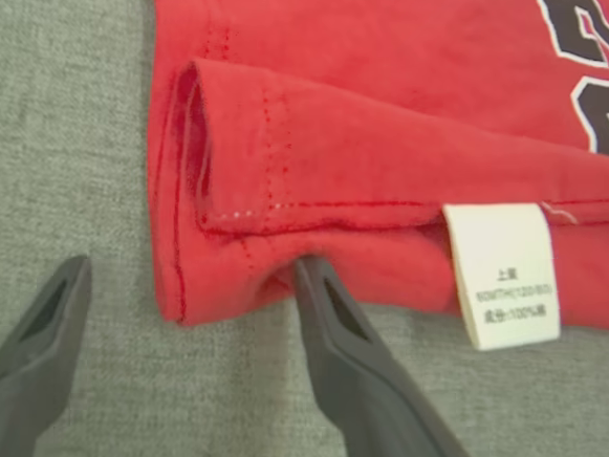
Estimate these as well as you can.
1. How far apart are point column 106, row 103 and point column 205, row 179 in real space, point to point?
2.8 centimetres
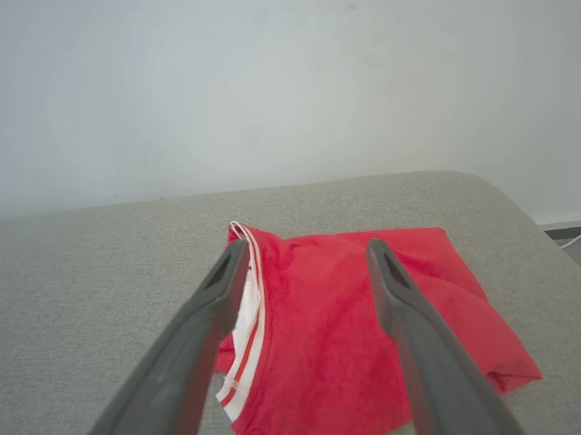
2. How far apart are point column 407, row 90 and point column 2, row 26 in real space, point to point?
62.4 centimetres
